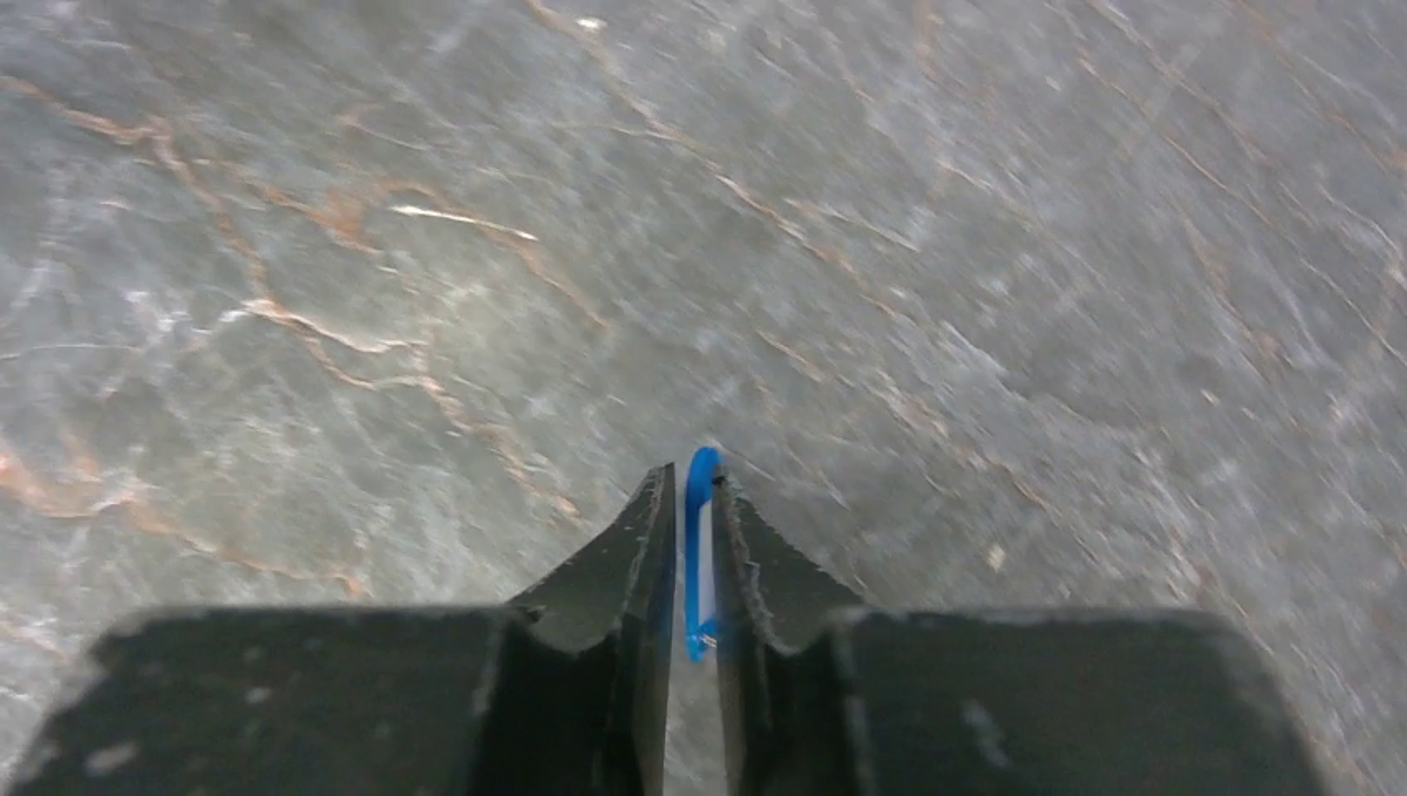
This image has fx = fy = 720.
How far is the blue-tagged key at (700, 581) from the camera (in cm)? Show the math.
Real size ≈ 4.9 cm
Endpoints: (699, 659), (703, 448)
Size in pixels = √((703 − 699)² + (659 − 448)²) = 211 px
Distance from the camera = focal length × real size ÷ size in pixels = 720 × 4.9 ÷ 211 = 16.7 cm
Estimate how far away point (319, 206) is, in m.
0.168
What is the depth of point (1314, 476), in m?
0.194
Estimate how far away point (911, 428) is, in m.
0.181
